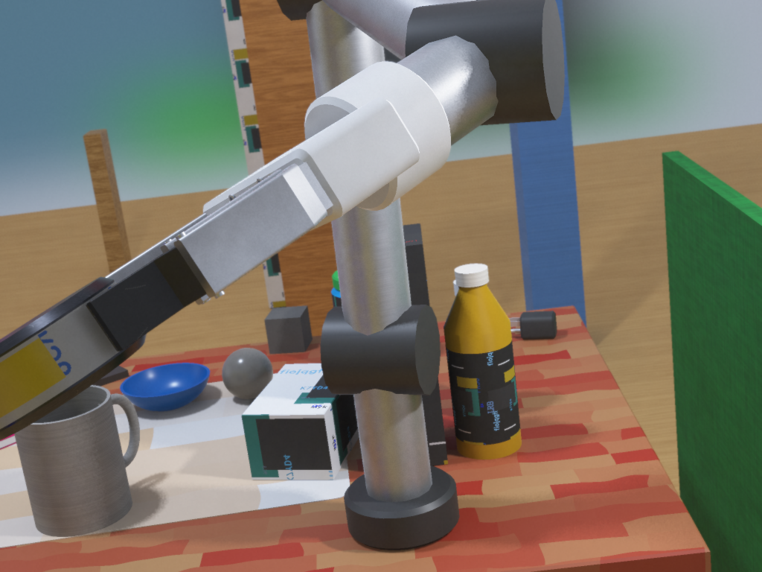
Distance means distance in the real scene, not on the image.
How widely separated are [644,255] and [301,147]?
342.4 centimetres

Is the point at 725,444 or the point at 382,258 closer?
the point at 382,258

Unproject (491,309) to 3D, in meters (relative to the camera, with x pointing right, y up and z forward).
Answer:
(0.100, -0.021, 1.042)

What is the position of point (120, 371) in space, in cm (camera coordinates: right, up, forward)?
(-31.7, -10.4, 140.5)

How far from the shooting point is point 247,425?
1069mm

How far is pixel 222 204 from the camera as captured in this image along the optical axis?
0.60m

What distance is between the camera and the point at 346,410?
3.648 ft

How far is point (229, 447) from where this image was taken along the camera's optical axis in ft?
3.82

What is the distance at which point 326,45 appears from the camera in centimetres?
84.3

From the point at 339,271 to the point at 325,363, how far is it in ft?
0.24

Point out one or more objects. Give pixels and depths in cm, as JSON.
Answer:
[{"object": "ball", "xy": [247, 372], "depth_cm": 125.5}, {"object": "charger", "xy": [536, 325], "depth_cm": 134.8}]

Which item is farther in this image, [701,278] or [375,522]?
[701,278]

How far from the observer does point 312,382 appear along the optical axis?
1.12 metres

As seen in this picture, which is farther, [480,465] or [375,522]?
[480,465]

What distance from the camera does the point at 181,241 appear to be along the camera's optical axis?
47.8 centimetres

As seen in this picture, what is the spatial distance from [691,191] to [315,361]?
478 mm

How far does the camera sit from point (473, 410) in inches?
41.64

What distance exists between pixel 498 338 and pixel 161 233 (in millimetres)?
4133
